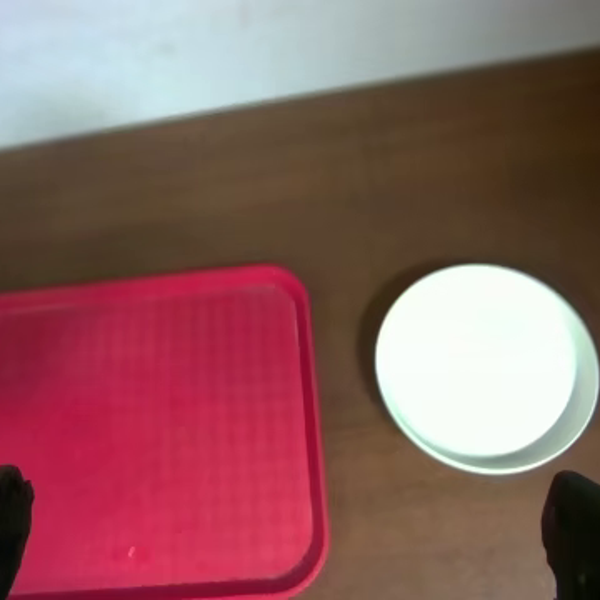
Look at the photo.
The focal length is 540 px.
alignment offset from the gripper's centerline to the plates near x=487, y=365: Right: 7 in; down: 7 in.
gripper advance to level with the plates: 14 in.
